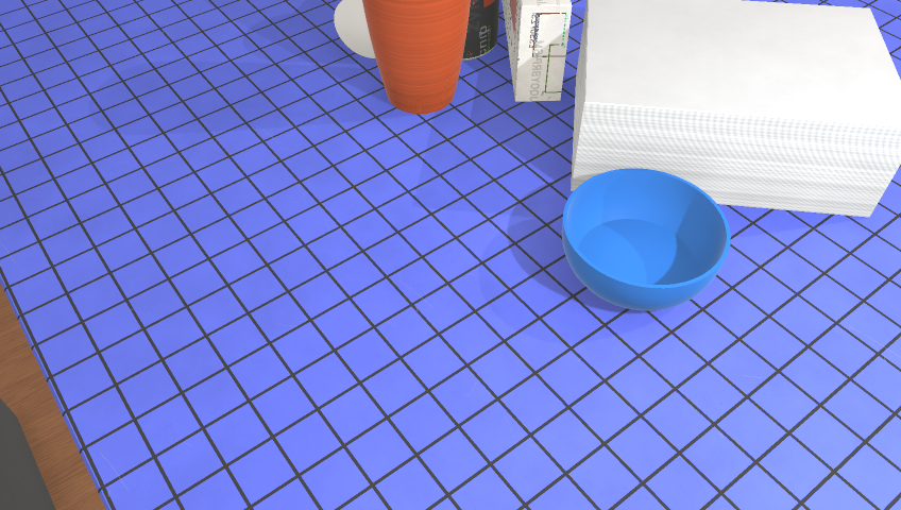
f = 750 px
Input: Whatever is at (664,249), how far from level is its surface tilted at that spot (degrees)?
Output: 0°
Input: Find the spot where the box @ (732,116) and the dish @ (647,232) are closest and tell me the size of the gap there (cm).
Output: 1.3cm
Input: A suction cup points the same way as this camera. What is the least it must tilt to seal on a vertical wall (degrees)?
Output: 49°
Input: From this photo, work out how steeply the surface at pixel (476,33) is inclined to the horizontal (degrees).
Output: 90°
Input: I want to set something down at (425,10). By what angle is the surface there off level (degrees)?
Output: 87°
